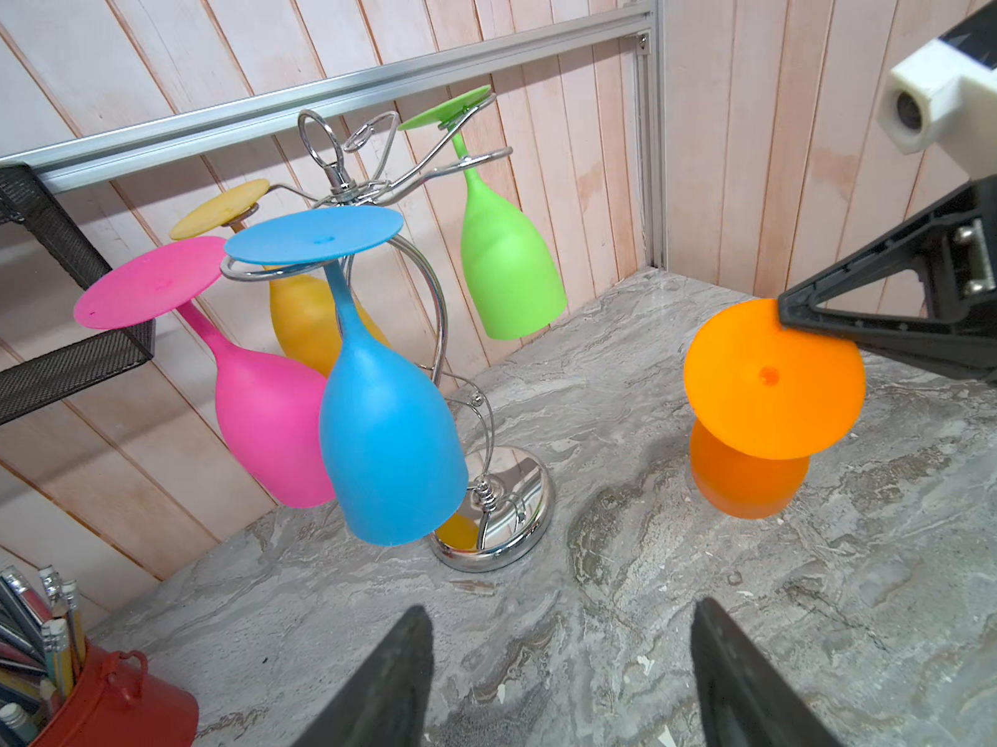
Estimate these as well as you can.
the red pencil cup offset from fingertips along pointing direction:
0.12 m
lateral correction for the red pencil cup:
left
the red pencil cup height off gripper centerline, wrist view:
down by 0.25 m
